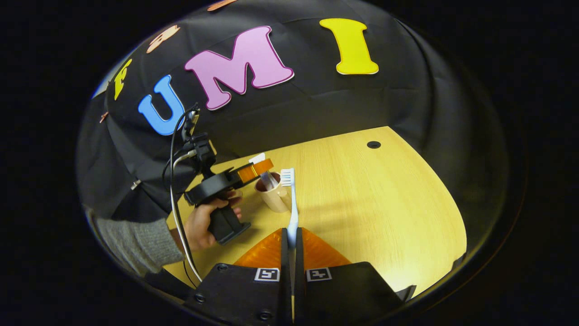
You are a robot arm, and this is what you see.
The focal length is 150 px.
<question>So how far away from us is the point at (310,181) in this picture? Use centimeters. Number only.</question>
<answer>44.5</answer>
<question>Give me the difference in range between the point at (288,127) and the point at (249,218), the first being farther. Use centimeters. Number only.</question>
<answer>18.5</answer>
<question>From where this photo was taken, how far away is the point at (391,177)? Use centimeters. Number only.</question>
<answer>33.7</answer>
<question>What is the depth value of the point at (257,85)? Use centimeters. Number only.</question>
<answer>43.2</answer>
